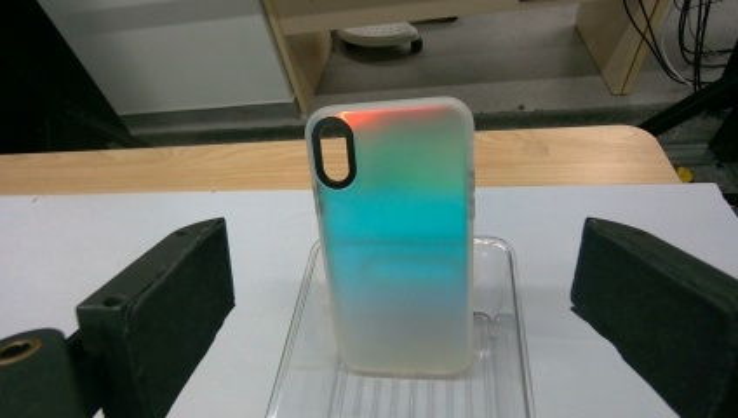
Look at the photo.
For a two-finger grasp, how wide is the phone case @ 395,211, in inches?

About 2.8 in

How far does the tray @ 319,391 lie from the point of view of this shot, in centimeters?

About 21.8 cm

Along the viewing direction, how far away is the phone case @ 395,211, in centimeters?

About 17.5 cm

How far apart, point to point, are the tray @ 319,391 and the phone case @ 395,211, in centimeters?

About 12.0 cm

